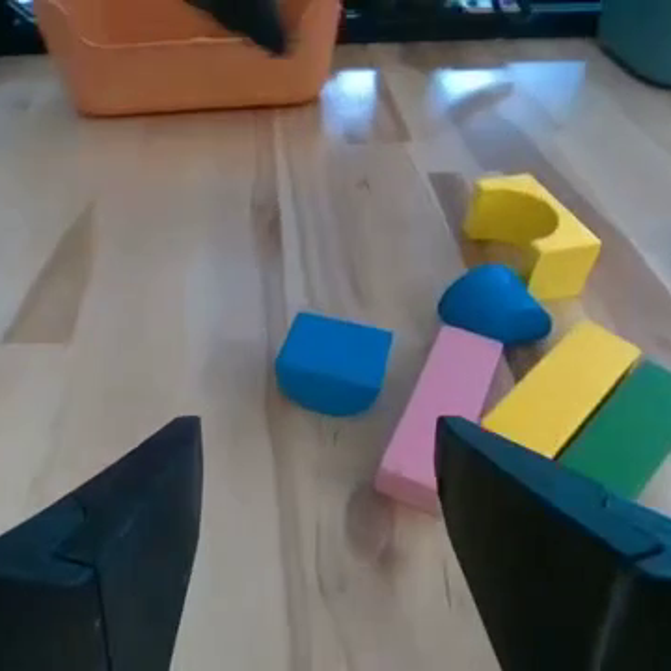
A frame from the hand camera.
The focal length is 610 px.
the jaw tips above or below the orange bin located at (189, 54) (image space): below
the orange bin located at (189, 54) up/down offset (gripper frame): 3.5 inches up
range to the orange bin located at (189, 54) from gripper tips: 13.5 inches
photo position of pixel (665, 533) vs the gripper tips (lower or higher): lower
